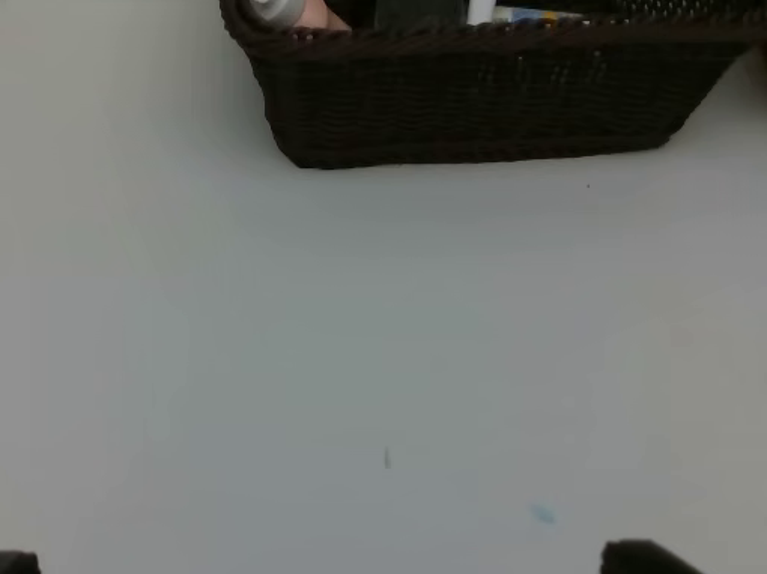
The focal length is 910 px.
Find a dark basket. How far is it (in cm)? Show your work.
Pixel: (482, 101)
Edge pixels: (256, 78), (719, 78)
Span in the image = 719 - 256 = 463 px
Physical span ≈ 22.9 cm
Distance = focal length × physical span / span in the image = 910 × 22.9 / 463 = 45.0 cm
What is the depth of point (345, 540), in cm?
40.1
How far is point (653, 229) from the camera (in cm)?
51.0
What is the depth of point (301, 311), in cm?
47.7
